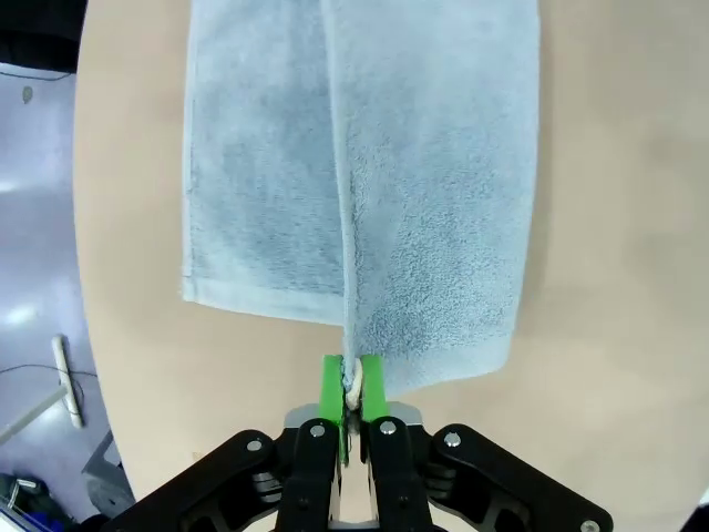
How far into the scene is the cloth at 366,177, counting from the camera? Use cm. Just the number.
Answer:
18.8
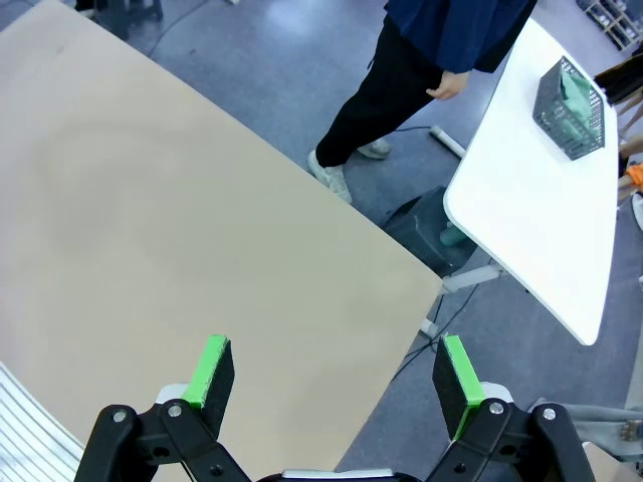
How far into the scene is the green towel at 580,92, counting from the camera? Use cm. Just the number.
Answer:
83.8
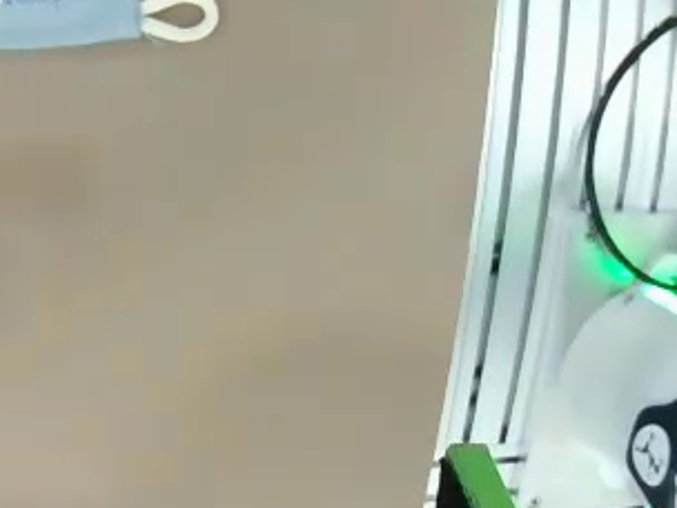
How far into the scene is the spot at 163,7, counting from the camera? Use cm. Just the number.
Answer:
30.9
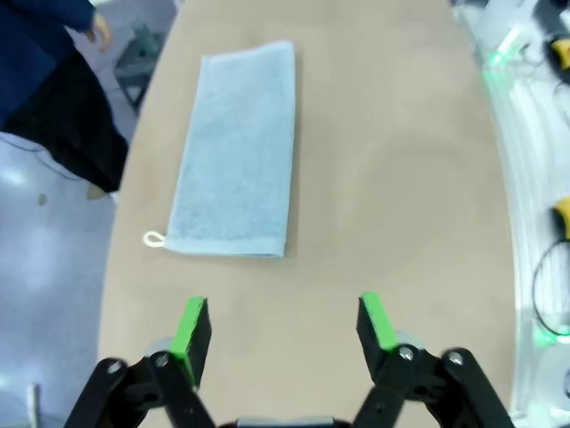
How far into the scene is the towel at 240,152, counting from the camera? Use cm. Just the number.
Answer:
46.1
